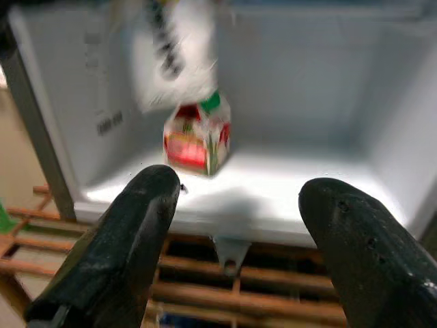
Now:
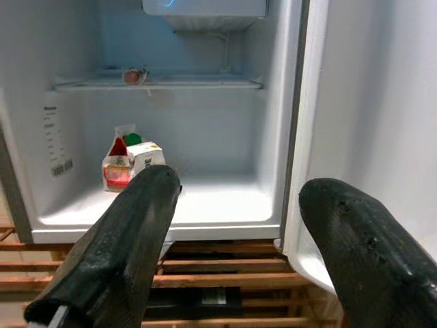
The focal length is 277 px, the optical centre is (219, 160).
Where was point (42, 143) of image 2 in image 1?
[83, 89]
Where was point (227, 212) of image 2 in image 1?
hidden
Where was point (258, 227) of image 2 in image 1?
hidden
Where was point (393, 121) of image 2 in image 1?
out of view
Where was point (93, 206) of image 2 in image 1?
hidden
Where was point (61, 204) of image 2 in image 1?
[109, 172]
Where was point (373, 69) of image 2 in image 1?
out of view
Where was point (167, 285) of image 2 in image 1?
[247, 310]
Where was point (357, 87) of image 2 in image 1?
out of view
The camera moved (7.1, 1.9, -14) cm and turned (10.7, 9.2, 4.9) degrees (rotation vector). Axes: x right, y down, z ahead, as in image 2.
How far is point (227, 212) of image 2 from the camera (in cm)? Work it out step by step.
In image 1: hidden, so can't triangulate
Depth ≈ 45.7 cm
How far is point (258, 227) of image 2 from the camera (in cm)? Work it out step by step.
In image 1: hidden, so can't triangulate
Depth ≈ 42.8 cm
